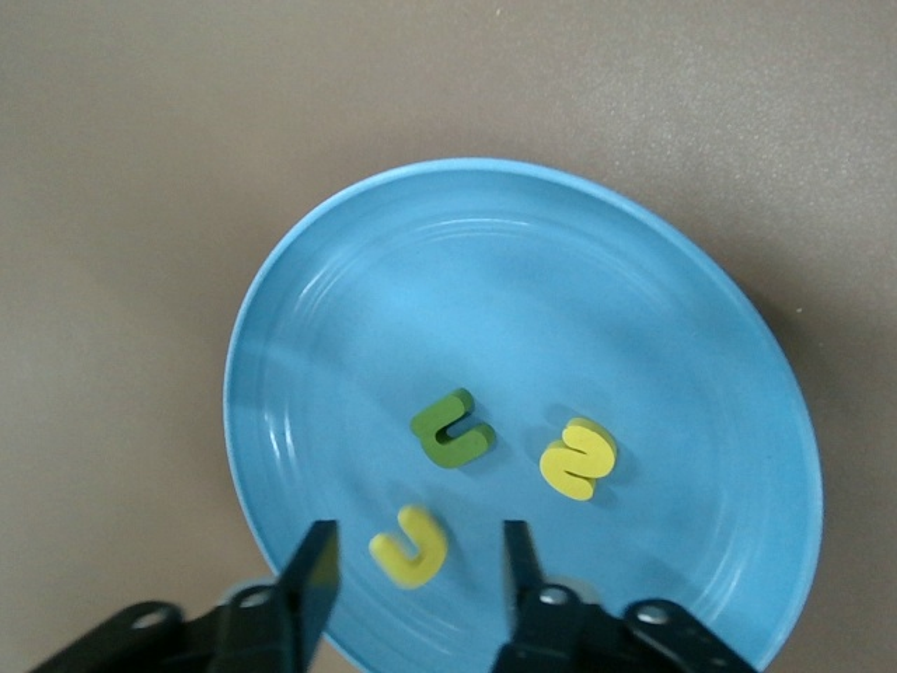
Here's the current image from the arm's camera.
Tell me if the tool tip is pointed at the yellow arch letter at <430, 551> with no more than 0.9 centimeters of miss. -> Nope
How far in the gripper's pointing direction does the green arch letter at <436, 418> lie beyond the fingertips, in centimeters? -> Roughly 2.8 centimeters ahead of the tips.
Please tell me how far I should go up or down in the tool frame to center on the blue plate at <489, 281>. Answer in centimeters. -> For the arm to point straight at the blue plate at <489, 281>, its up/down shift in the tool frame is 8.1 centimeters up.
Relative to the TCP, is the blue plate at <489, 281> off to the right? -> Yep
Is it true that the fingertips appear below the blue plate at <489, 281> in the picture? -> Yep.
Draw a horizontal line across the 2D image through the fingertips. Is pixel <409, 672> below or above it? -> In the 2D image, pixel <409, 672> is below the fingertips.
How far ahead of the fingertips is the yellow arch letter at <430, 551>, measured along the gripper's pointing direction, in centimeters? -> 3.8 centimeters in the pointing direction.
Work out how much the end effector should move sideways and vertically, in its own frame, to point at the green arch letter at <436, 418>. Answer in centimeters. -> It's 0.5 centimeters to the right and 3.4 centimeters up.
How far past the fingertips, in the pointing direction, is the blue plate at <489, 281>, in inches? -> About 0.7 inches along the axis.
